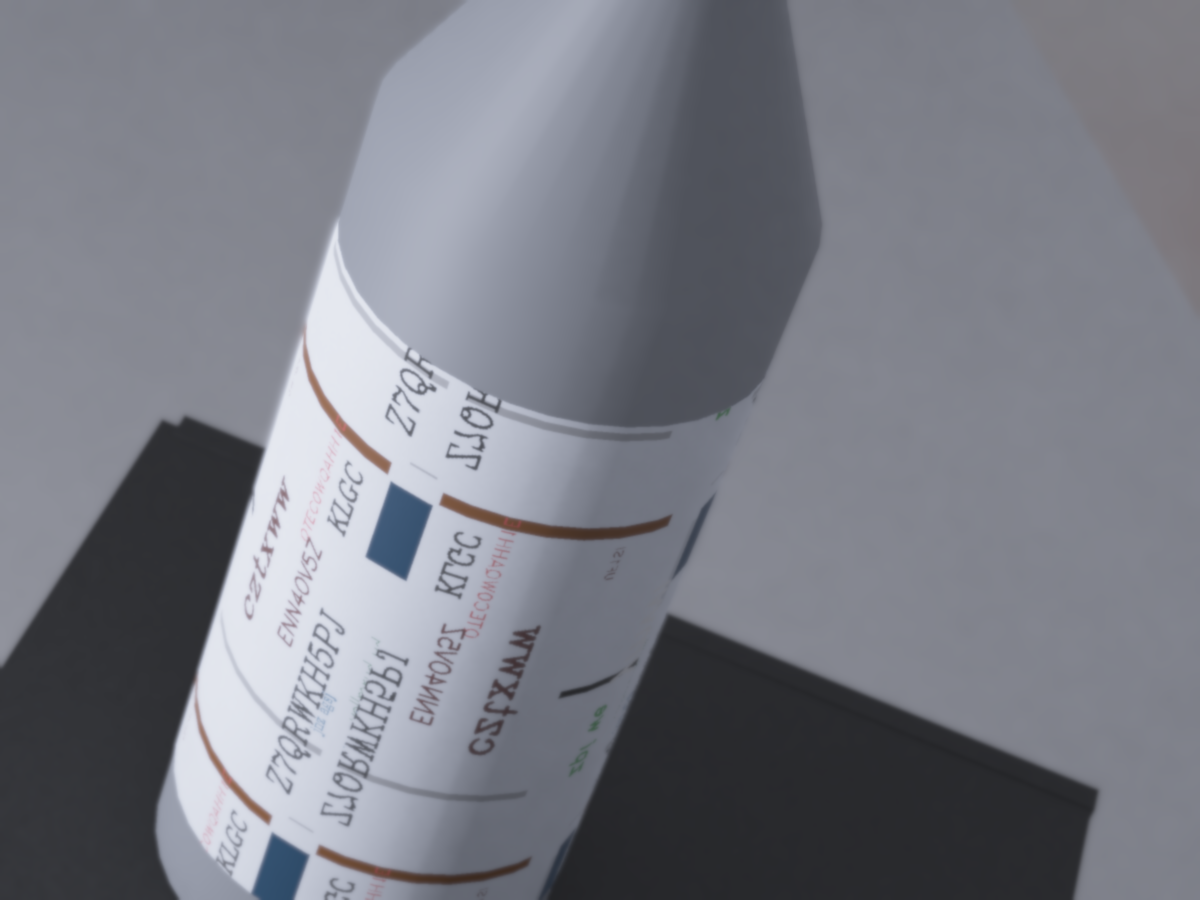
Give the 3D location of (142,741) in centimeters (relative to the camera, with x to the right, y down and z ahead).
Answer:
(-8.1, 5.1, 59.0)

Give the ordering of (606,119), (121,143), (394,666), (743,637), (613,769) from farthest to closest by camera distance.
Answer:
1. (121,143)
2. (743,637)
3. (613,769)
4. (394,666)
5. (606,119)

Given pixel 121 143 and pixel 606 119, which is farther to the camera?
pixel 121 143

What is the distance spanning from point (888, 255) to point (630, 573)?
892 millimetres

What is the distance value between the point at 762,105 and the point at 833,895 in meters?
0.193

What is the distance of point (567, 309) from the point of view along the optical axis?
46.8cm

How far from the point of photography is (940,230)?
1413 mm

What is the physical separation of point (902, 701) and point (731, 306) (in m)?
0.709

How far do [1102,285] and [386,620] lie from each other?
3.107ft

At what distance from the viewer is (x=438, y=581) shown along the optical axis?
50.1cm

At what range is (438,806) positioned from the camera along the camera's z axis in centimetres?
52.9

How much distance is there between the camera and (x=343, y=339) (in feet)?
1.620

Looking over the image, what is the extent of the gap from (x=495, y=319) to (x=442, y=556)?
44mm

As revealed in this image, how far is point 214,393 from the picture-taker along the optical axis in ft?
3.896

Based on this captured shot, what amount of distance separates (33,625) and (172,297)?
0.627 metres

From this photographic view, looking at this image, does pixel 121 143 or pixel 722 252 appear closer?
pixel 722 252

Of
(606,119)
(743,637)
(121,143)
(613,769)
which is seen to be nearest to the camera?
(606,119)

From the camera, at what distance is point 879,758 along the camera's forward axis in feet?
2.114

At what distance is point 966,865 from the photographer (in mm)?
628

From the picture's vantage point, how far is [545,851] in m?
0.552

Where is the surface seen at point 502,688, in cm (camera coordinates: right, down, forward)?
(-1.5, 3.7, 51.4)

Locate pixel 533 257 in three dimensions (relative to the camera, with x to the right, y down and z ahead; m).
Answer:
(-0.009, -0.027, 0.466)
